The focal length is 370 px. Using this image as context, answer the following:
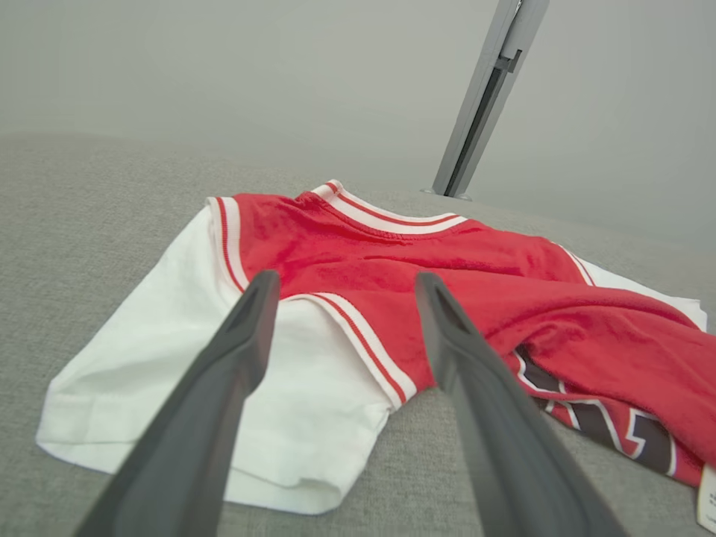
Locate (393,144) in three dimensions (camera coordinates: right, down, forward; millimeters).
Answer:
(64, -228, 659)

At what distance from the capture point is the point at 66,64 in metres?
0.57

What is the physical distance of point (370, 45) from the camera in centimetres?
56.0

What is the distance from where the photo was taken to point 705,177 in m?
0.69

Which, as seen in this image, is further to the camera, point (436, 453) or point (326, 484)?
point (436, 453)

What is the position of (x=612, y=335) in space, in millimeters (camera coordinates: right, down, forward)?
(149, 39, 210)

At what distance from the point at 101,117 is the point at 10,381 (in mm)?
636

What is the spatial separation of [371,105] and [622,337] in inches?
21.04

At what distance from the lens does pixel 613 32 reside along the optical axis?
0.55m

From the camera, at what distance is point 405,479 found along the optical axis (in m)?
0.16

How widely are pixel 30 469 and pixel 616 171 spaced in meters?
0.88

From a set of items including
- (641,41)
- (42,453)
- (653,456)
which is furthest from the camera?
(641,41)

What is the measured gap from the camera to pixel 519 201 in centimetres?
73.8

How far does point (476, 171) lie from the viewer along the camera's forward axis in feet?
2.31

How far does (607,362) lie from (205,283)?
218mm

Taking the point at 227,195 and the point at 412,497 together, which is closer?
the point at 412,497

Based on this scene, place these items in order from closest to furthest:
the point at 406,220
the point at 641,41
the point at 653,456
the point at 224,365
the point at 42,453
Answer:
the point at 224,365, the point at 42,453, the point at 653,456, the point at 406,220, the point at 641,41

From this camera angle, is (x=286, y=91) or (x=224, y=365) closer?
(x=224, y=365)

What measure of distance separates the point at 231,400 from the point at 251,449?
9.6 centimetres

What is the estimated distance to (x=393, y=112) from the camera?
624 mm

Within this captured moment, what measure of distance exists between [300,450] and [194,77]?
2.086 feet

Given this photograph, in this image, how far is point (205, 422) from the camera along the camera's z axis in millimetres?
63

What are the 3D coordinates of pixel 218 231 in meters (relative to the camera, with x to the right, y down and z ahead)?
(-0.074, -0.020, 0.192)
